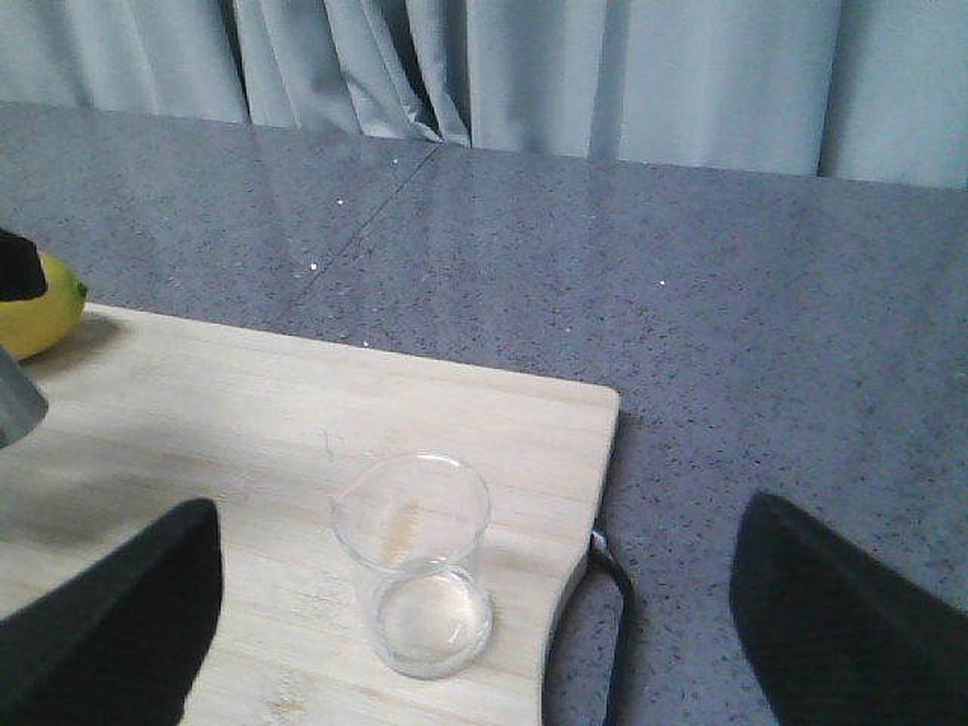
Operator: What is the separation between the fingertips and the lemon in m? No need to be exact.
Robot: 0.34 meters.
